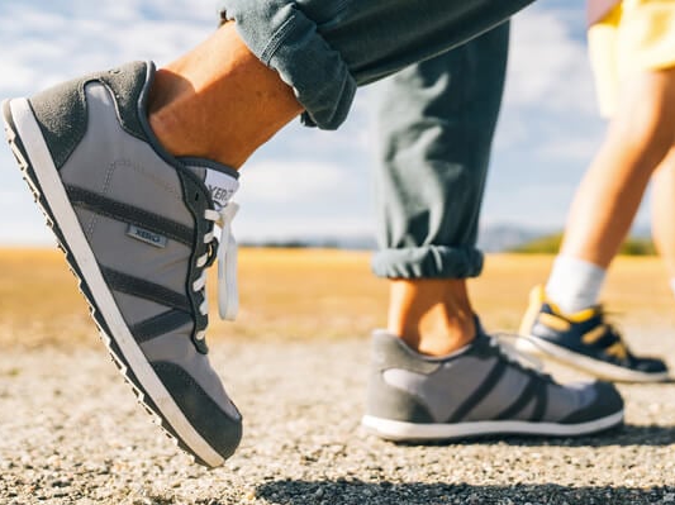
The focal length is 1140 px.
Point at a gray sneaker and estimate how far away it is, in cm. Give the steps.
Pixel: (136, 241)
Endpoints: (71, 81), (219, 461)
Size in the image = √((219 − 71)² + (461 − 81)²) = 408 px
Physical size ≈ 32.3 cm
Depth = focal length × physical size ÷ size in the image = 1140 × 32.3 ÷ 408 = 90.2 cm
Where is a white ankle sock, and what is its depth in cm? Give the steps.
Pixel: (574, 284)
Endpoints: (546, 294), (605, 272)
Size in the image = √((605 − 546)² + (294 − 272)²) = 63 px
Physical size ≈ 8.0 cm
Depth = focal length × physical size ÷ size in the image = 1140 × 8.0 ÷ 63 = 144.8 cm
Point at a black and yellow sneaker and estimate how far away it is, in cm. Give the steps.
Pixel: (583, 343)
Endpoints: (524, 317), (665, 379)
Size in the image = √((665 − 524)² + (379 − 317)²) = 154 px
Physical size ≈ 19.6 cm
Depth = focal length × physical size ÷ size in the image = 1140 × 19.6 ÷ 154 = 145.1 cm
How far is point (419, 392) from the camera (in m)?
1.112
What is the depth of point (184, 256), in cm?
93.0
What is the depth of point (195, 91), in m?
0.895
